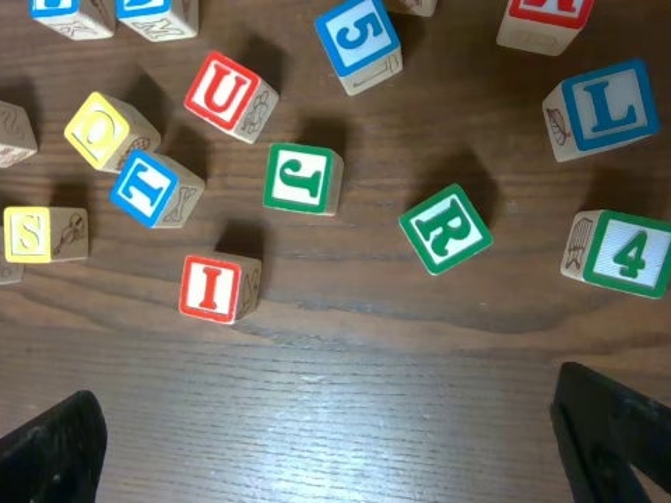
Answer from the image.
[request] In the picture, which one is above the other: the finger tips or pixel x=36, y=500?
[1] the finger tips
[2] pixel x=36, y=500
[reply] 1
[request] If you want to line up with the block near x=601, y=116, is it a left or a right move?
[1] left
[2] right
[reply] 2
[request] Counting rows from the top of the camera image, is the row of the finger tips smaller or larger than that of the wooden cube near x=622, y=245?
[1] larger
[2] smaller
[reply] 1
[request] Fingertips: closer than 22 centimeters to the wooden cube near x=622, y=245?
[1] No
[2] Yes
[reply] 2
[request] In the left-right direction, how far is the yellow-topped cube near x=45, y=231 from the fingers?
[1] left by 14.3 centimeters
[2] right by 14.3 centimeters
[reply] 1
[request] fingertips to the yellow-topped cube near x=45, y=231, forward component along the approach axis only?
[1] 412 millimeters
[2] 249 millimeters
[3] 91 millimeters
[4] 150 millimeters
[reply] 4
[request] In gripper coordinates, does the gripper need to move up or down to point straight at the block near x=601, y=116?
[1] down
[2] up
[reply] 2
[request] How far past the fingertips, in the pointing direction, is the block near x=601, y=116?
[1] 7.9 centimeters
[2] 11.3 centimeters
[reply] 2
